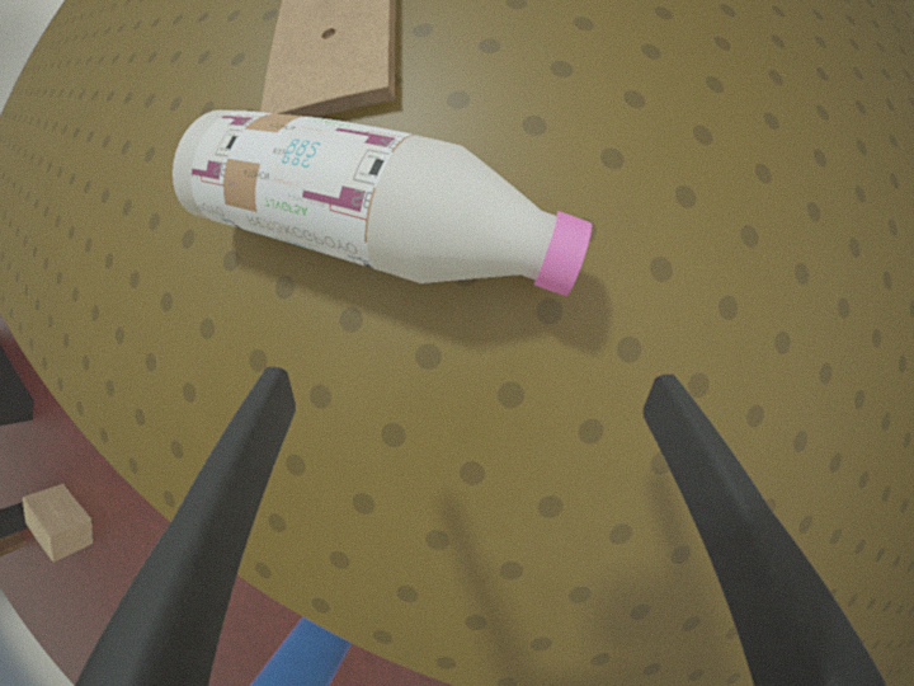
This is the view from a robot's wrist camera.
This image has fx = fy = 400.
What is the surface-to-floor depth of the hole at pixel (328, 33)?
Approximately 0.4 cm
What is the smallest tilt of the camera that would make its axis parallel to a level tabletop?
Approximately 83°
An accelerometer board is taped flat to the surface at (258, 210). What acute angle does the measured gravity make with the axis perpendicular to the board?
Approximately 47°
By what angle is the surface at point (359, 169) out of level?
Approximately 3°
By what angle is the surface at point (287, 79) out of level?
Approximately 0°
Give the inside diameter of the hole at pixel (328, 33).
Approximately 0.9 cm
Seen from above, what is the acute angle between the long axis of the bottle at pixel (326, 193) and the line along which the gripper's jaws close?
Approximately 18°
